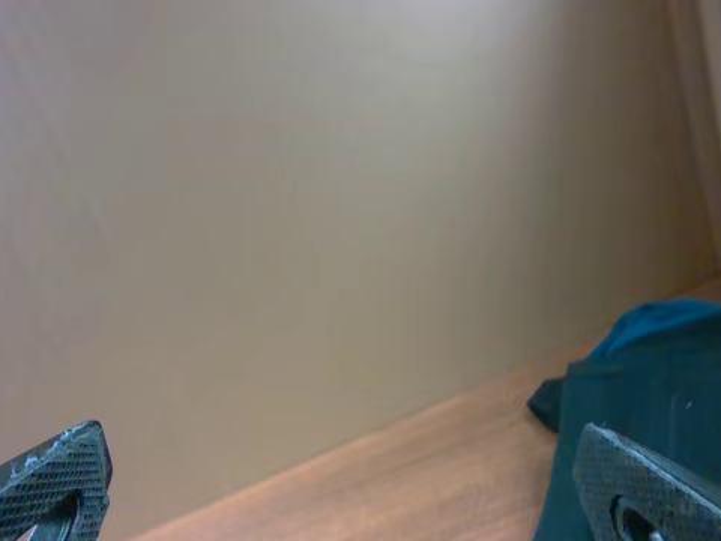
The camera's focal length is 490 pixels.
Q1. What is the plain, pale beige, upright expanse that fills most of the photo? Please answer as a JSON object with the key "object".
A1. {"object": "wall"}

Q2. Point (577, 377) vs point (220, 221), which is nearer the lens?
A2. point (577, 377)

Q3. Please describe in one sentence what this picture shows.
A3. The picture shows a tilted view of a plain beige wall above a brown, wood-like surface, with a dark teal, fabric-like item at the right and textured gripper fingers at the lower left and lower right edges.

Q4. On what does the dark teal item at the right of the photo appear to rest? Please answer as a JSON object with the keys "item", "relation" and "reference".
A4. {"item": "dark teal item", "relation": "on", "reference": "brown wood-like surface"}

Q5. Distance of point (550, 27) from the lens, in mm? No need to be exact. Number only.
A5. 580

